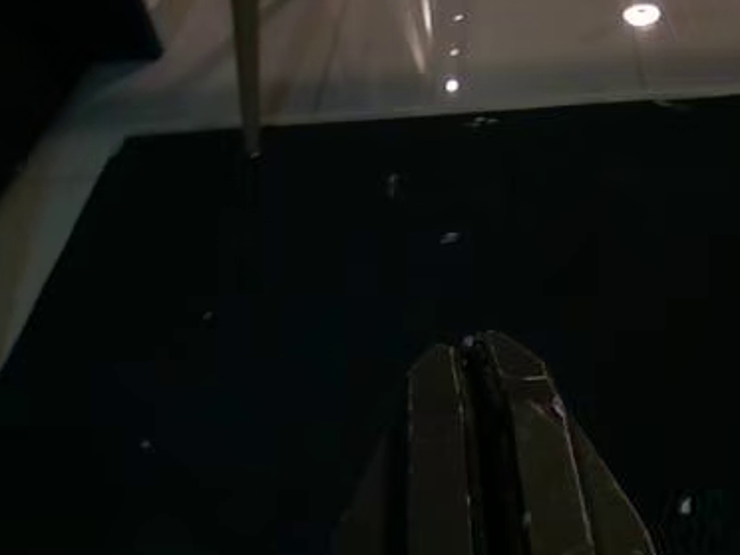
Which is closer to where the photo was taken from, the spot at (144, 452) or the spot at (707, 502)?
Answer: spot at (707, 502)
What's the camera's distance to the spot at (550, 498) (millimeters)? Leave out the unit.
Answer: 74
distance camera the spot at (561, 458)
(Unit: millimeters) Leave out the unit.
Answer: 79
